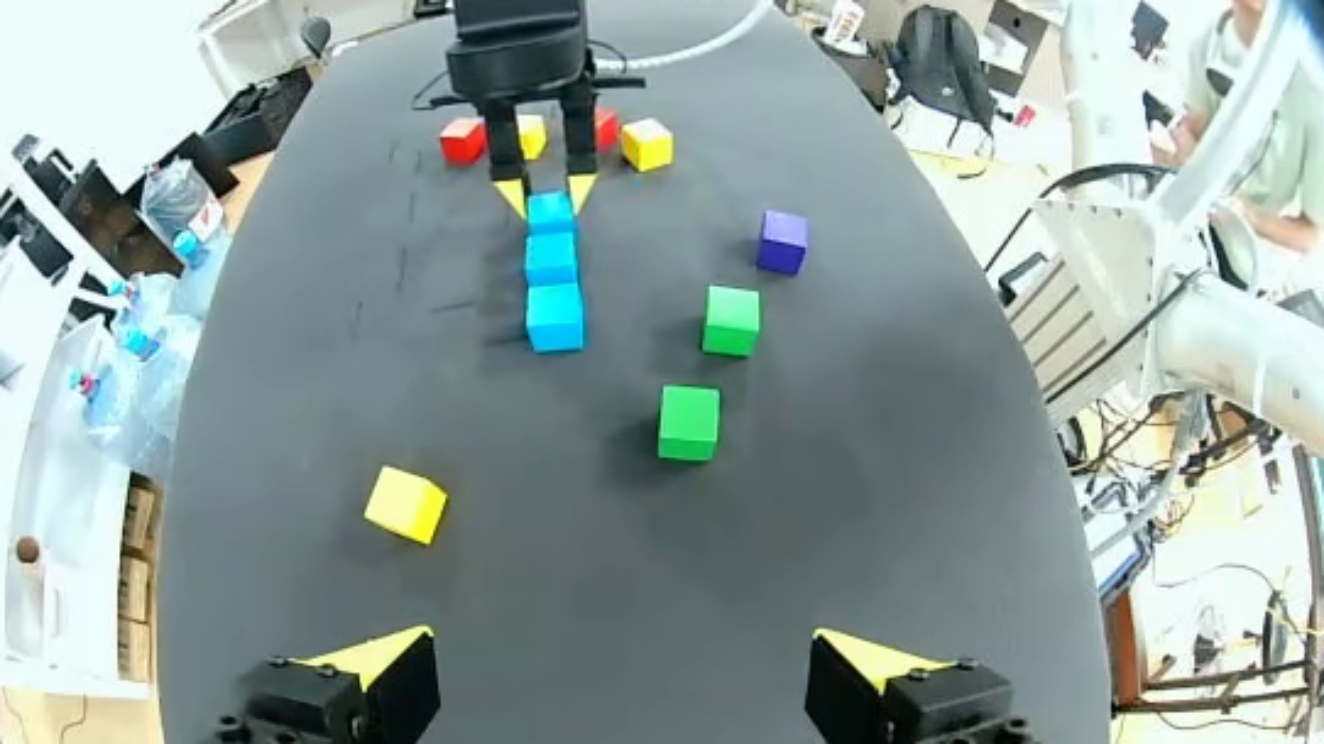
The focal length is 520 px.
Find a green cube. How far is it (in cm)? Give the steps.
Pixel: (686, 431)
Endpoints: (686, 458), (691, 387)
Span in the image = sqrt((691 - 686)**2 + (458 - 387)**2) = 71 px
Physical span ~ 3.7 cm
Distance = focal length * physical span / span in the image = 520 * 3.7 / 71 = 27.1 cm
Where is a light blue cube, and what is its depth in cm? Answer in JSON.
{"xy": [551, 253], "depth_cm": 30.7}
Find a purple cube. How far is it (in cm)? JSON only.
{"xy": [784, 231], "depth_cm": 30.9}
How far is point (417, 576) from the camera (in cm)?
26.8
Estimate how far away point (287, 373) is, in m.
0.32
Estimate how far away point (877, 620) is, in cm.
24.8
